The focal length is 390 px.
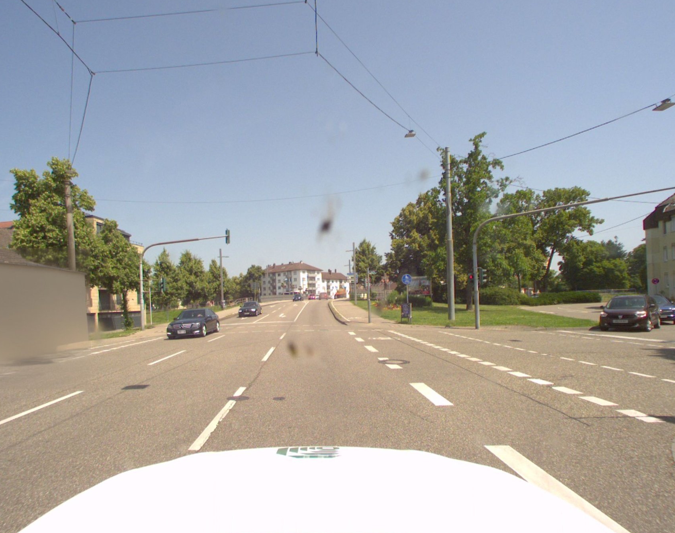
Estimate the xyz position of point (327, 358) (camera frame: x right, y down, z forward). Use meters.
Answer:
(-0.31, 2.49, 10.34)

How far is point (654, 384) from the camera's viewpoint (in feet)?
23.2

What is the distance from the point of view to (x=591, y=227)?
67.3 meters

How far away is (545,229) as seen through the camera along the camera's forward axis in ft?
212

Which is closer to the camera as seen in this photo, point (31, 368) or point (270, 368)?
point (270, 368)

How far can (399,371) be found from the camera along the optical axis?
8.52 m

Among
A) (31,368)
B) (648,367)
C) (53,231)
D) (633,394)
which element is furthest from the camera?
(53,231)

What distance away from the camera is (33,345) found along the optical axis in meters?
21.8

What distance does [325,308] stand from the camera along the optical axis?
156ft

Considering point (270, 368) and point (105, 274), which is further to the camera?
point (105, 274)

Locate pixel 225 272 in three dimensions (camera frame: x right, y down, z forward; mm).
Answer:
(-16295, 847, 54273)

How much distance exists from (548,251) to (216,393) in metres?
76.0

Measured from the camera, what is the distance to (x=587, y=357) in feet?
33.6

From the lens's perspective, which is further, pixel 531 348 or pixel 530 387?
pixel 531 348

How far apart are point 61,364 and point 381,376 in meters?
9.84

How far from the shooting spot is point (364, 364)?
31.1 feet

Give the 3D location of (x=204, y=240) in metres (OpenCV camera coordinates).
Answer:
(-8.71, -1.64, 24.42)

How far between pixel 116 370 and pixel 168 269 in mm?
31883

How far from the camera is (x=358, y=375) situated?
7971 millimetres

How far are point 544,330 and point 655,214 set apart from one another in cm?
3646

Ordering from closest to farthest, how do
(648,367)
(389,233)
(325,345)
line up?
1. (648,367)
2. (325,345)
3. (389,233)

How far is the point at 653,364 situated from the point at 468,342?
221 inches

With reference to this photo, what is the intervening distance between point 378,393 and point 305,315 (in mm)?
30183
